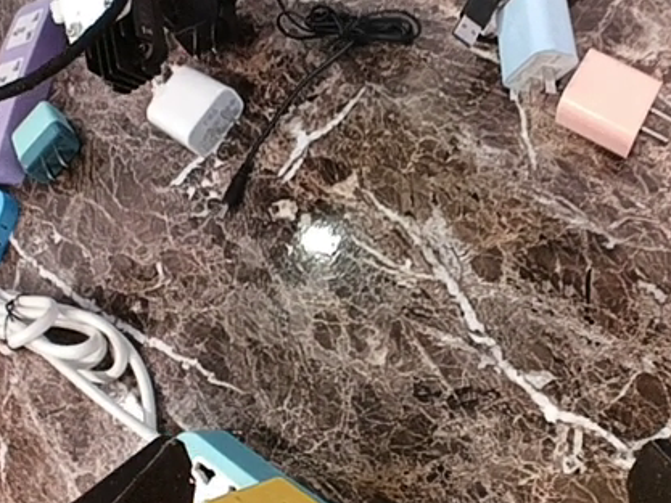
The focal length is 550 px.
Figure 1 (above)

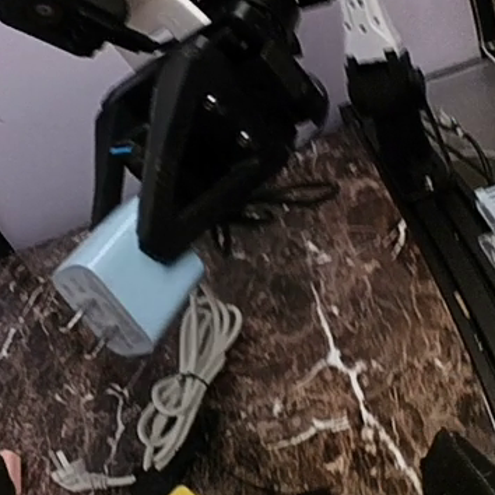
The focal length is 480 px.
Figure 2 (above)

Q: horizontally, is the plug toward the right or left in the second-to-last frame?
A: right
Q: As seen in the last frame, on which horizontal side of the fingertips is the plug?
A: left
